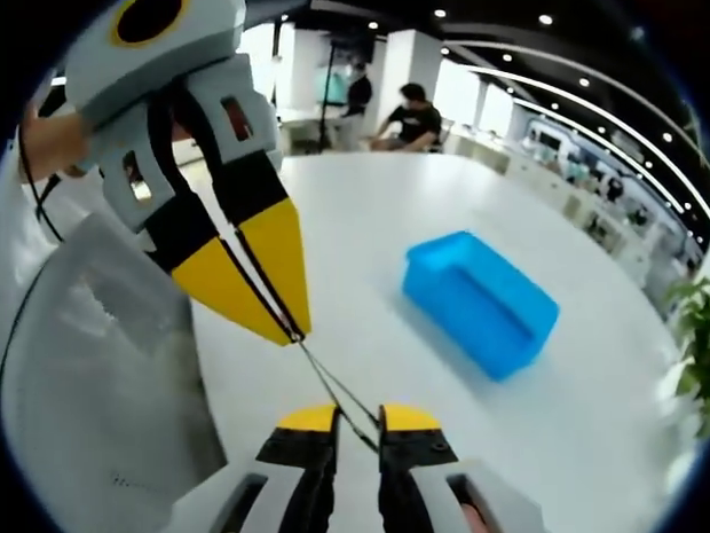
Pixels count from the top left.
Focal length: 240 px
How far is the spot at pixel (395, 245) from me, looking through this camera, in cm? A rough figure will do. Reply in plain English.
Along the camera's viewing axis, the spot at pixel (395, 245) is 35 centimeters out.
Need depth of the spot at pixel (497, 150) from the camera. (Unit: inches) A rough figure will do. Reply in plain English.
The estimated depth of the spot at pixel (497, 150) from the camera is 92 inches.
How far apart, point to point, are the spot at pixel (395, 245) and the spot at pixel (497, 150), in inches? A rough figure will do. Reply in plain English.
The real-world distance between the spot at pixel (395, 245) and the spot at pixel (497, 150) is approximately 115 inches.
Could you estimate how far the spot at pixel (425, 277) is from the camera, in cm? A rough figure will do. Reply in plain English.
The distance between the lens and the spot at pixel (425, 277) is 24 centimeters.
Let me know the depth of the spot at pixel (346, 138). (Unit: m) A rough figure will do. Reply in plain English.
The spot at pixel (346, 138) is at a depth of 2.08 meters.
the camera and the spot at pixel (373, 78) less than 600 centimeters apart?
Yes
